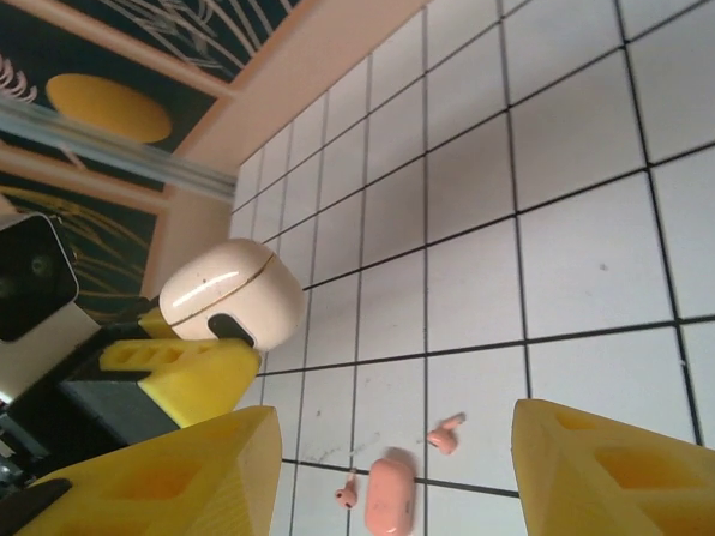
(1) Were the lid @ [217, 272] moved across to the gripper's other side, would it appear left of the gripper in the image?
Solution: no
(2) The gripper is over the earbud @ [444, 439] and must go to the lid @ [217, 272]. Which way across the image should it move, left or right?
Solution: left
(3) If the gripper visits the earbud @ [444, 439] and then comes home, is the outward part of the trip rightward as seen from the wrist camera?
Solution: yes
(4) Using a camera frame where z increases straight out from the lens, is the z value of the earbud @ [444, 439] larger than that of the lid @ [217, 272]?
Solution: yes
